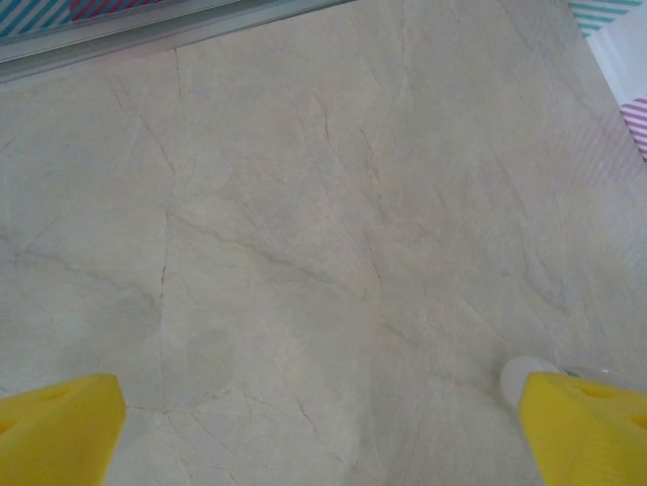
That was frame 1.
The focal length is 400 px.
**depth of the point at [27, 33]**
23.6 cm.

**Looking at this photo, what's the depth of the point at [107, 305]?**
20.7 cm.

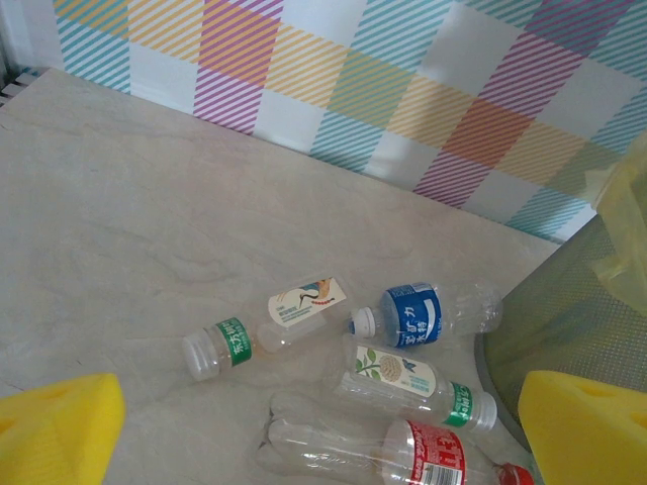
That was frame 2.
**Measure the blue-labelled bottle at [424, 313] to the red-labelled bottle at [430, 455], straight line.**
13.3 cm.

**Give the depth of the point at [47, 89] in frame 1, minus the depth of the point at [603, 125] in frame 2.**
-30.6 cm.

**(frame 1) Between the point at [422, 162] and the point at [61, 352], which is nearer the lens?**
The point at [61, 352].

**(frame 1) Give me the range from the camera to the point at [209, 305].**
22.9 cm.

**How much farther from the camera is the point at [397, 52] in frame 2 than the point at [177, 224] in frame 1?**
24.6 cm.

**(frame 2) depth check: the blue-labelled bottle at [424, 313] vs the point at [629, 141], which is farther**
The point at [629, 141].

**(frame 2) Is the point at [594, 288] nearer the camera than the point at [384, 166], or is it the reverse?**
The point at [594, 288].

